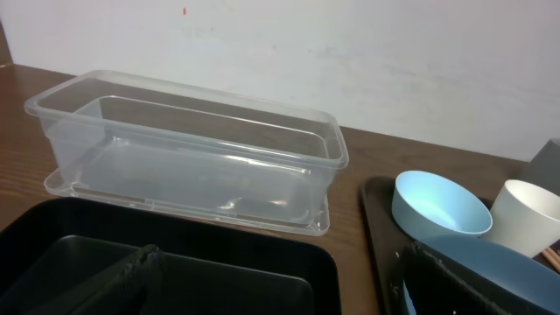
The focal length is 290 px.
| lateral correction for the black tray near (241, 272) | Left by 3.8 centimetres |
| side shift to align with the light-blue bowl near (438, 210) | Right by 22.5 centimetres |
| EE vertical move in image to aim at the black tray near (241, 272) | Down |
| the light-blue bowl forward separation from the jaw tips along the gripper's pointing direction | 26.0 centimetres |
| the black tray near (241, 272) distance from viewpoint | 27.5 centimetres |
